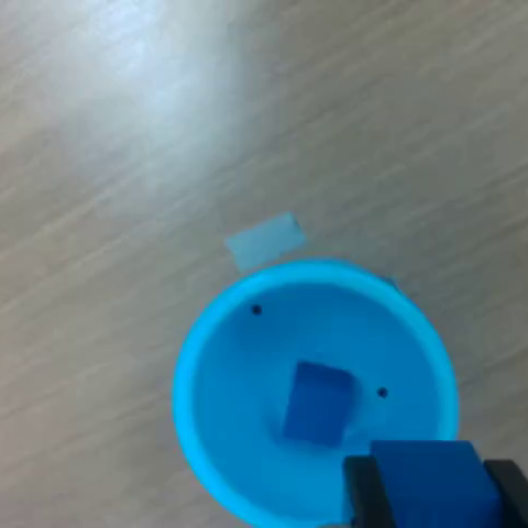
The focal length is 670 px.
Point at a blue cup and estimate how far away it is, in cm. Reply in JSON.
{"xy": [237, 407], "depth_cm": 27.6}
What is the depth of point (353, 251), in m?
0.299
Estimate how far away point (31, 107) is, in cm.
29.8
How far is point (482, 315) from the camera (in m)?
0.299
